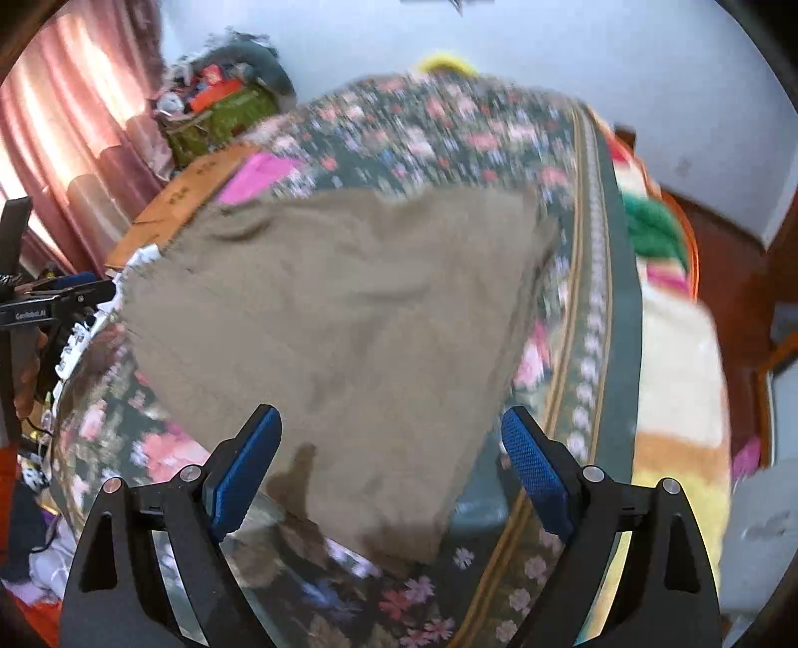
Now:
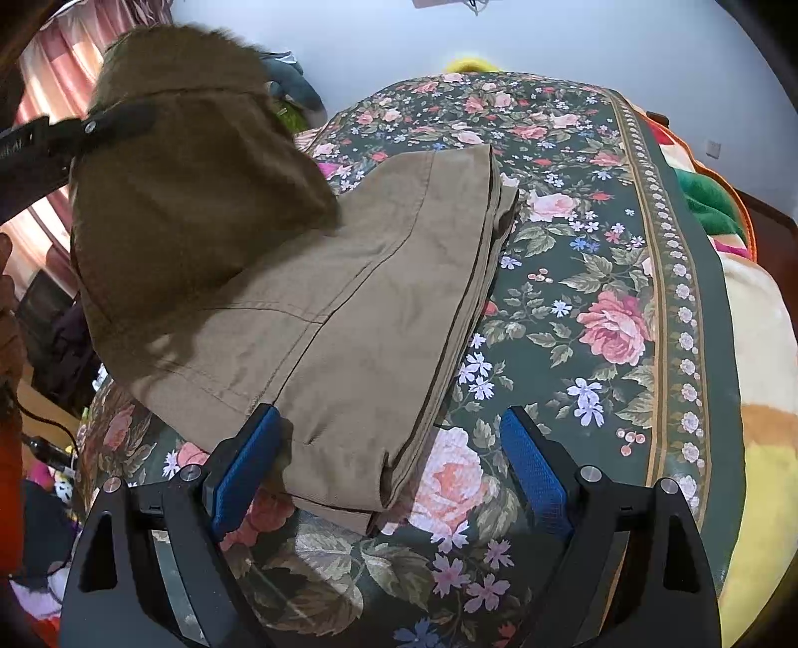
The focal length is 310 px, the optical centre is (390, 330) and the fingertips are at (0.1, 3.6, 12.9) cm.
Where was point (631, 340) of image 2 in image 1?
[531, 362]
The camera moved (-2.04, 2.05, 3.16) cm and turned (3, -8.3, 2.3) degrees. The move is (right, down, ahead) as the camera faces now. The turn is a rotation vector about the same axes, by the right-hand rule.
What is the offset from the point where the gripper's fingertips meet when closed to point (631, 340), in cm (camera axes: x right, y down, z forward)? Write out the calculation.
Same point in image 1: (531, 362)
Lens distortion: too large to triangulate
Depth by eye ≈ 13.9 cm
Right of the camera ≈ 13.9 cm
Down from the camera ≈ 0.5 cm
From the fingertips = (right, down, depth) - fingertips = (13.9, 0.5, 13.9) - (0.1, 3.6, 12.9) = (13.8, -3.1, 1.0) cm
Between the fingers? no
